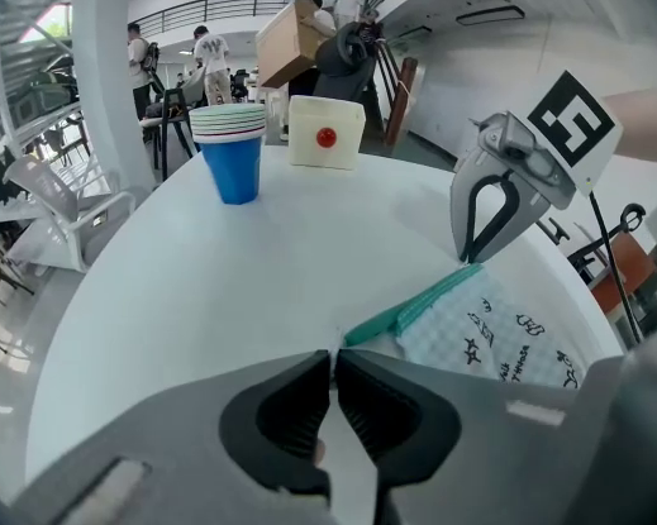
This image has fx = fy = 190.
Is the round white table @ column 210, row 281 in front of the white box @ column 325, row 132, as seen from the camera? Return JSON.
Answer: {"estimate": true}
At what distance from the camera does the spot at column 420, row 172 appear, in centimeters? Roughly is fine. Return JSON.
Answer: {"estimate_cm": 35}
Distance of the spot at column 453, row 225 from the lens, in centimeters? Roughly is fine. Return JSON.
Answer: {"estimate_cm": 17}
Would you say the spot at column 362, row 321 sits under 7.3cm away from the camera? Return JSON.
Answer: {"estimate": false}
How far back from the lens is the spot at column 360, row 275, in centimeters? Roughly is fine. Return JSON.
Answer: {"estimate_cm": 15}
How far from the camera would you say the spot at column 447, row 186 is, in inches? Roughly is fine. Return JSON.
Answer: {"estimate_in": 13}
